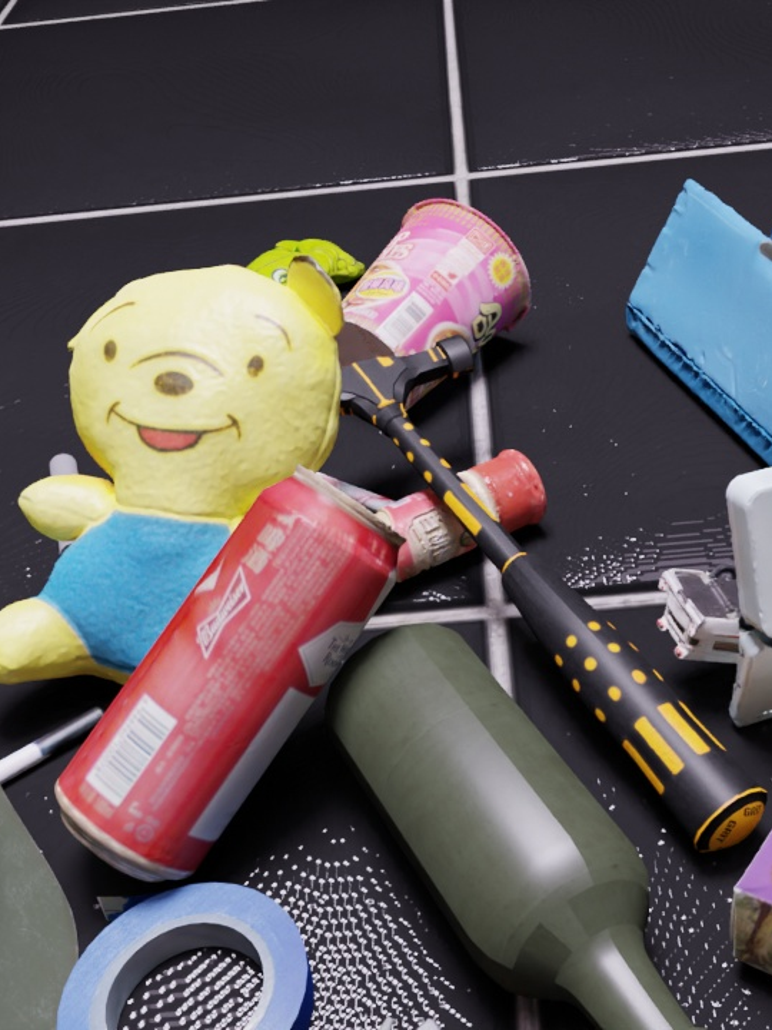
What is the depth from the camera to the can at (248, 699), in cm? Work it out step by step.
Edges: (355, 499), (101, 859)
Physical size parallel to the image plane ≈ 17.9 cm
Apparent size = √((355 − 101)² + (859 − 499)²) = 441 px
Focal length ≈ 1310 px
Distance = focal length × physical size / apparent size = 1310 × 17.9 / 441 = 53.2 cm
